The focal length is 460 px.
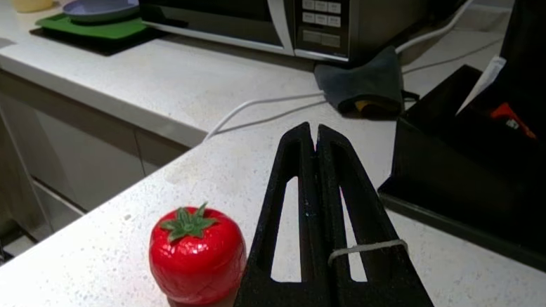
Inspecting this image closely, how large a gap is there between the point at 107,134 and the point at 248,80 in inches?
11.69

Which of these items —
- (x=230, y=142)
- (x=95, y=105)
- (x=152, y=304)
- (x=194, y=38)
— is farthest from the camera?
(x=194, y=38)

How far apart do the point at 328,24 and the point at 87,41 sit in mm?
533

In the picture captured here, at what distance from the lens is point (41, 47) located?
942mm

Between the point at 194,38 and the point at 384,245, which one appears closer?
the point at 384,245

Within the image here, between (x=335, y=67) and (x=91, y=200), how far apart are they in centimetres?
67.0

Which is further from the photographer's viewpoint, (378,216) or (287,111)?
(287,111)

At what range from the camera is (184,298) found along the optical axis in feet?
1.140

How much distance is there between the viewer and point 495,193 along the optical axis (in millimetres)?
387

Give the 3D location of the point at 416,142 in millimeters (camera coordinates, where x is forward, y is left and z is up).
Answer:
(418, -132, 10)

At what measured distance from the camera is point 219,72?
2.509 ft

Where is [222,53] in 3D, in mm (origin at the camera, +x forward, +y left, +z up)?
(841, 92, 181)

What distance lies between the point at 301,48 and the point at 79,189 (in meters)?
0.651

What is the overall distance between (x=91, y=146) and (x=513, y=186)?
0.775m

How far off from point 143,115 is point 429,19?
575 millimetres

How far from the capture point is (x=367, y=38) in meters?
0.704

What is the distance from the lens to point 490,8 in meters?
0.874

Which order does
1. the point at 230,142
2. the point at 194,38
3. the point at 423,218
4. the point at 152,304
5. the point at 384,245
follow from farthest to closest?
1. the point at 194,38
2. the point at 230,142
3. the point at 423,218
4. the point at 152,304
5. the point at 384,245

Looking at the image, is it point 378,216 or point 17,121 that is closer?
point 378,216

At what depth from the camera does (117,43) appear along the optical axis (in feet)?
2.999

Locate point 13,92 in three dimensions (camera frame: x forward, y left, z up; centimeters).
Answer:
(102.4, 57.9, 13.6)

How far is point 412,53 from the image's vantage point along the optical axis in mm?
792

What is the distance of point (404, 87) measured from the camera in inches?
27.10
